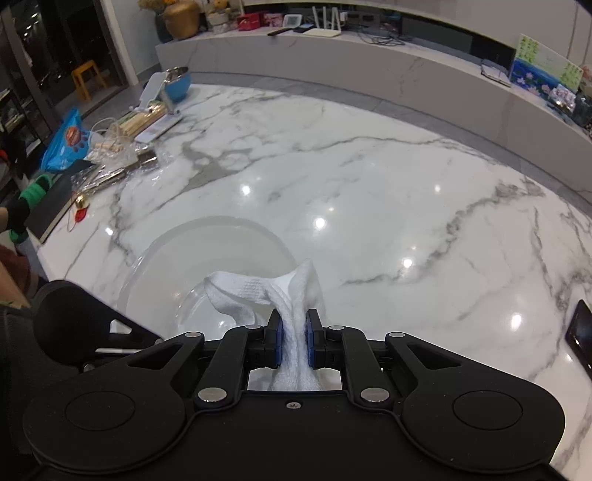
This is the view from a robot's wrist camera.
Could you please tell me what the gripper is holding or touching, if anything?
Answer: A white cloth
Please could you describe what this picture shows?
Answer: A black gripper pinches a white cloth over a clear round object on a white marble table with grey veins, with assorted items at the left edge, a dark phone-like object at the right, and a cluttered curved ledge in the background.
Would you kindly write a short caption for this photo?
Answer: A black robotic gripper holds a white cloth above a glossy marble table.
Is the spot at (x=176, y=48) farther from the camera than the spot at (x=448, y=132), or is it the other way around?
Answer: The spot at (x=176, y=48)
